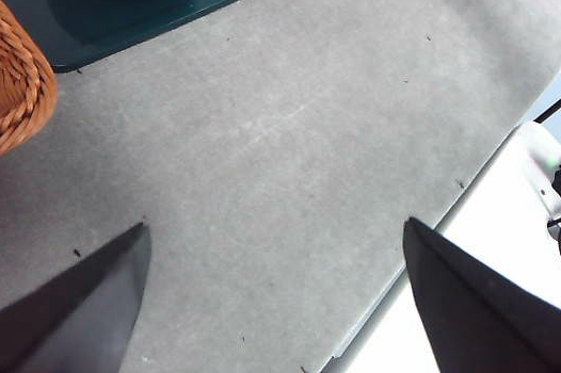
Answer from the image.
fingertip distance (the dark tray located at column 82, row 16) - 28.7cm
